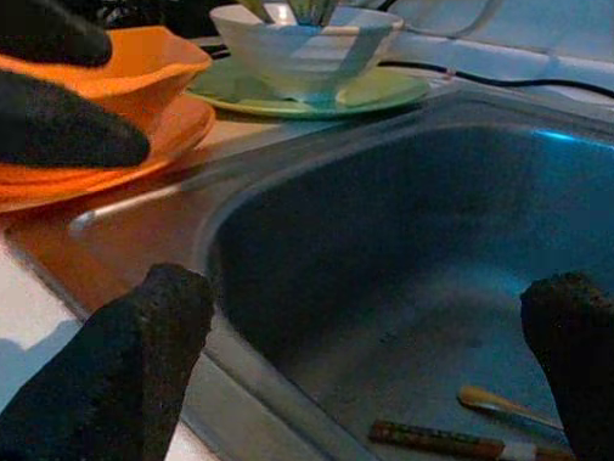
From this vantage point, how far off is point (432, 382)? 386 millimeters
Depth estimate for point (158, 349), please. 77 millimeters
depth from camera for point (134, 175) 257 millimeters
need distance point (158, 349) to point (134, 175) 197 millimeters
